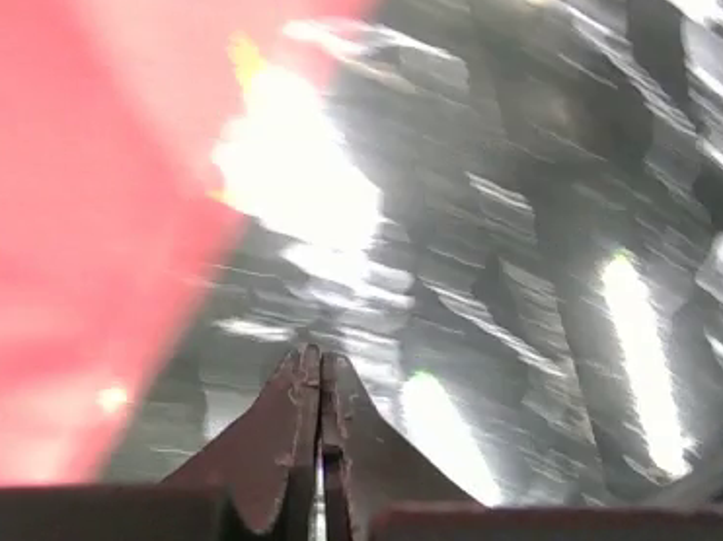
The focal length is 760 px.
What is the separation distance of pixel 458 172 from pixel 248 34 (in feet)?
0.234

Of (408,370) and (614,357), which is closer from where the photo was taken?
(408,370)

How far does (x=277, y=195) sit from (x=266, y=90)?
2.8 centimetres

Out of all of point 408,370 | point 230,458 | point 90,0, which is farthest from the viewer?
point 408,370

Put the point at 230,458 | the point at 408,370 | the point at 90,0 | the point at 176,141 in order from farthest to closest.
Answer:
the point at 408,370
the point at 176,141
the point at 90,0
the point at 230,458

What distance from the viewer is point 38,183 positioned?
0.577 ft

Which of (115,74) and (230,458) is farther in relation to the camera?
(115,74)

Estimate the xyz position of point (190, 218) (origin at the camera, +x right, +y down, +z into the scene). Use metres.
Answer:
(-0.044, -0.013, 0.193)

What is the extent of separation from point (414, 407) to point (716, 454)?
14.4 centimetres

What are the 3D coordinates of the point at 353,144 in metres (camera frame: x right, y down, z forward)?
(-0.002, -0.033, 0.201)

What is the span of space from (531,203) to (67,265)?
132mm

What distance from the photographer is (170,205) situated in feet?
0.622

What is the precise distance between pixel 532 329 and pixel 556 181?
5.0 cm

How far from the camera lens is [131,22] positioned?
0.167 metres

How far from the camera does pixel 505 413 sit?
259 mm

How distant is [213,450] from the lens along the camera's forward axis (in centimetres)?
9.2

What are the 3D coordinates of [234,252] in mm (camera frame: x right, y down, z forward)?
(-34, -5, 202)

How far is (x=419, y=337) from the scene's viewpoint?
0.768ft

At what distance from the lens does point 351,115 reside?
197 mm

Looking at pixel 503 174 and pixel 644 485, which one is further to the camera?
pixel 644 485

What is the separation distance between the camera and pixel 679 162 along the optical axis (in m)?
0.241

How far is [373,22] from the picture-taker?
18.9cm

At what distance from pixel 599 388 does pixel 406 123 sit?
126 mm
